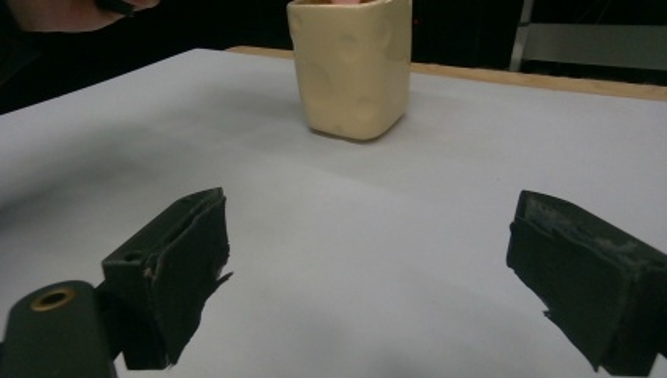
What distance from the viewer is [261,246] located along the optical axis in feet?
0.70

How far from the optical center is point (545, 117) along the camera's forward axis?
309 mm

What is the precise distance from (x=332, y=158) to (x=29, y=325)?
245 mm

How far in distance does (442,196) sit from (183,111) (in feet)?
1.05

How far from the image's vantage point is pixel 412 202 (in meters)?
0.23

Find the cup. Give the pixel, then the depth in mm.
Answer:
[351,66], 258 mm

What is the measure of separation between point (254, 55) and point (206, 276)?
0.55 m

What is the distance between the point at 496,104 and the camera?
1.115ft

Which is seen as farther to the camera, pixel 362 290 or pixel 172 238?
pixel 362 290

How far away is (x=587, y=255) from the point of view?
0.07 meters

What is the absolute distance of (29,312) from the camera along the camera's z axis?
0.06 m

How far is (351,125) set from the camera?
29.0 cm

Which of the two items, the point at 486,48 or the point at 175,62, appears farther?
the point at 486,48

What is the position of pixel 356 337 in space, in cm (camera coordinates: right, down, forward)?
(1.1, 7.0, 16.0)

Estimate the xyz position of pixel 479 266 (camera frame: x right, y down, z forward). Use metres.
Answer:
(0.079, 0.043, 0.185)

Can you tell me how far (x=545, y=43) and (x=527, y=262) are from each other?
5.640ft

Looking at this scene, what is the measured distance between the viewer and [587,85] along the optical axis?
398mm

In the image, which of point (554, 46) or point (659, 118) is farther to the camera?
point (554, 46)
